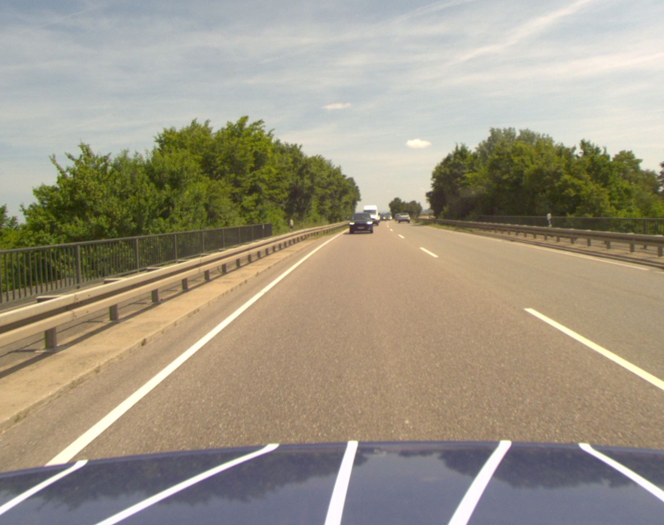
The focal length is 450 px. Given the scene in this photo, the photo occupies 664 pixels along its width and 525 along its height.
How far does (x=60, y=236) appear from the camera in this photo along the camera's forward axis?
17.9m

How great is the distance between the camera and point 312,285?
10638 millimetres

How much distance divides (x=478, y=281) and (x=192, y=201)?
52.5ft

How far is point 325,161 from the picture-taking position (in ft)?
167

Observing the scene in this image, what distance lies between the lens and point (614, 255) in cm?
1386

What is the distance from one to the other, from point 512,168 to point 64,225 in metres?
28.4

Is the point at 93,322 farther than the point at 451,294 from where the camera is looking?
No

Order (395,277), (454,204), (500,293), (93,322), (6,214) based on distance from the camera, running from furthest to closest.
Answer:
(454,204) → (6,214) → (395,277) → (500,293) → (93,322)

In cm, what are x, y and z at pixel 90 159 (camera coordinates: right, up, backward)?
(-1058, 458, -2007)

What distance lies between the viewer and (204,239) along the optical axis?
16.7m

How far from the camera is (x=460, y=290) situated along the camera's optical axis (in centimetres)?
926

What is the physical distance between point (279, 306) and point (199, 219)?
1525cm

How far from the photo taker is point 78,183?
722 inches

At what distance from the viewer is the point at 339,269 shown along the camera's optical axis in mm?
13526

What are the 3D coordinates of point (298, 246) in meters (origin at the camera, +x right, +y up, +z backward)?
(-1.60, 0.80, -22.09)

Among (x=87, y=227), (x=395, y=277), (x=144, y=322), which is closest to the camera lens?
(x=144, y=322)

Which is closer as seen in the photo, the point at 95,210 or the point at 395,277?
the point at 395,277

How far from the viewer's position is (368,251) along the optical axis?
18943mm

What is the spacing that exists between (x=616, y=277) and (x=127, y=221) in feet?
57.9

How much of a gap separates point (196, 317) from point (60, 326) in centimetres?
253

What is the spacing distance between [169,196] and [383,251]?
32.6ft

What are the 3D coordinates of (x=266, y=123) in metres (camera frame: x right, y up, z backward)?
(-4.83, 10.23, -32.68)
